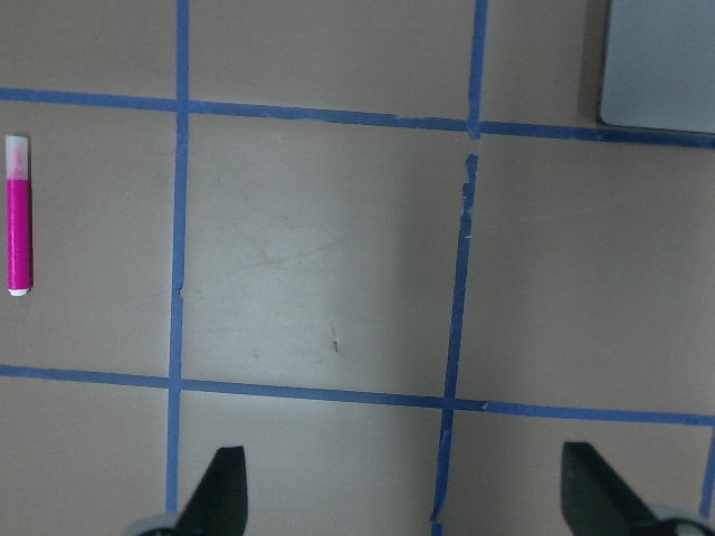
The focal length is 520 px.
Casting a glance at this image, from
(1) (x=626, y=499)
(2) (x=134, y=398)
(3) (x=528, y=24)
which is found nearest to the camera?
(1) (x=626, y=499)

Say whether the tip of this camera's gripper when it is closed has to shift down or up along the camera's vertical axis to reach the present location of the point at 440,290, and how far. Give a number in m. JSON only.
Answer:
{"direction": "up", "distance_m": 0.040}

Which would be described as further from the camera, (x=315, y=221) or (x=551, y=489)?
(x=551, y=489)

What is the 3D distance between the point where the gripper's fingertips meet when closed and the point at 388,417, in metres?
0.309

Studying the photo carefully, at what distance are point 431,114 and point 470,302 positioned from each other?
0.528ft

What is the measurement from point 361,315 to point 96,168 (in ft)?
0.835

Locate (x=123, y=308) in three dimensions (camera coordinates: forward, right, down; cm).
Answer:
(44.9, -20.5, 3.4)

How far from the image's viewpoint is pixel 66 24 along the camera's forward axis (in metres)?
0.418

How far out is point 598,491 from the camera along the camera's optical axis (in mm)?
122

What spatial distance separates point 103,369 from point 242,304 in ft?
0.453

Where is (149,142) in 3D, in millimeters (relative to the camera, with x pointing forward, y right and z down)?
(430, -175, -106)

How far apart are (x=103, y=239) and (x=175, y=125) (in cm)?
11.5

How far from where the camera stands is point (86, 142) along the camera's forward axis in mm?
430

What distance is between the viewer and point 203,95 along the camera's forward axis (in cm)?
42.5

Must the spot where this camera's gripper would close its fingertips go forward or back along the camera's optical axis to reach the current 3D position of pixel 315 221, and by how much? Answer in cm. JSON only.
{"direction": "forward", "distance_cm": 27.8}

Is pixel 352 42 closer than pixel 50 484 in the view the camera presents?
Yes

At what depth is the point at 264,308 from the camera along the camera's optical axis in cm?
44.8

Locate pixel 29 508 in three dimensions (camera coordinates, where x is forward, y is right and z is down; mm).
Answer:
(475, -305, 220)

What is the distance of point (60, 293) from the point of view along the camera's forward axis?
0.447m

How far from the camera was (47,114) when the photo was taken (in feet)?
1.402

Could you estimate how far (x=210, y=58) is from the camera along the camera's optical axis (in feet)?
1.380

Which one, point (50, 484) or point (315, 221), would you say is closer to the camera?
point (315, 221)

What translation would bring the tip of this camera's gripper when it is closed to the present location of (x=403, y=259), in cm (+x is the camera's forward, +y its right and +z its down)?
(28.1, 2.5, -6.6)

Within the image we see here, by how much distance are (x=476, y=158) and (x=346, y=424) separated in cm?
25.7

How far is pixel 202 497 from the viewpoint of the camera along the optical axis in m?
0.118

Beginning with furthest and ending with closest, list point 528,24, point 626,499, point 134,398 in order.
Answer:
1. point 134,398
2. point 528,24
3. point 626,499

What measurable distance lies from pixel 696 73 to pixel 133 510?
2.010 feet
